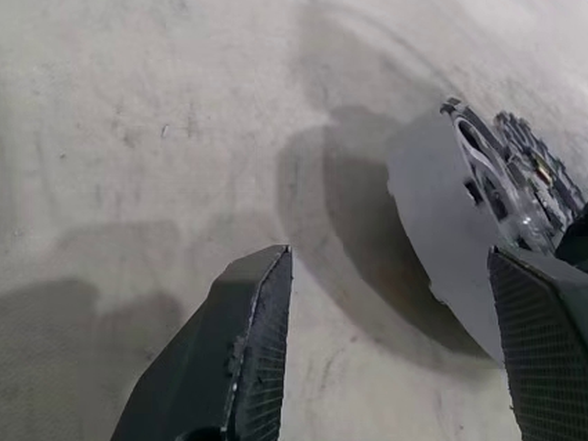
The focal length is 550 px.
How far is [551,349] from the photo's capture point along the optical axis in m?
0.074

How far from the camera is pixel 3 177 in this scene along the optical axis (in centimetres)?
12.5

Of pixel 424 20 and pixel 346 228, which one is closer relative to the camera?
pixel 346 228

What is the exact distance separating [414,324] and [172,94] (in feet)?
0.331

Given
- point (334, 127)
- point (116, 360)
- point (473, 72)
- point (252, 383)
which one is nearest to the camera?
point (252, 383)

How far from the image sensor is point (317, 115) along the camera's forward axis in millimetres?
202

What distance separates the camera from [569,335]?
69mm

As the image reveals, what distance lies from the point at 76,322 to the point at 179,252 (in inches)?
1.18

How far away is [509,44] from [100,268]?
13.73 inches

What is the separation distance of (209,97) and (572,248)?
0.438 feet

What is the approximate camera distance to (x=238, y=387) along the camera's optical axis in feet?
0.219

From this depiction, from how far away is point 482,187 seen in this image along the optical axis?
0.160m

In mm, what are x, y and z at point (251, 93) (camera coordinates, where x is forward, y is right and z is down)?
(188, -14, -43)

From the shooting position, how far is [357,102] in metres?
0.223

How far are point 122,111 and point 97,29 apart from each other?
32 mm

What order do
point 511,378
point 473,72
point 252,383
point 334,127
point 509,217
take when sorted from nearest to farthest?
point 252,383 < point 511,378 < point 509,217 < point 334,127 < point 473,72

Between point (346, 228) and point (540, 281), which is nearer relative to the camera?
point (540, 281)

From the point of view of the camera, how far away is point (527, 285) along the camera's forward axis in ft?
0.277

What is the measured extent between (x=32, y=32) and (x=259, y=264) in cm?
10.2

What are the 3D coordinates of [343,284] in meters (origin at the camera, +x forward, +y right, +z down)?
(0.161, 0.015, 0.019)

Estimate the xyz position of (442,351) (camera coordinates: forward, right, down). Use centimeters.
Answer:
(16.6, 4.6, 4.1)

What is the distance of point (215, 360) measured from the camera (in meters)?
0.070
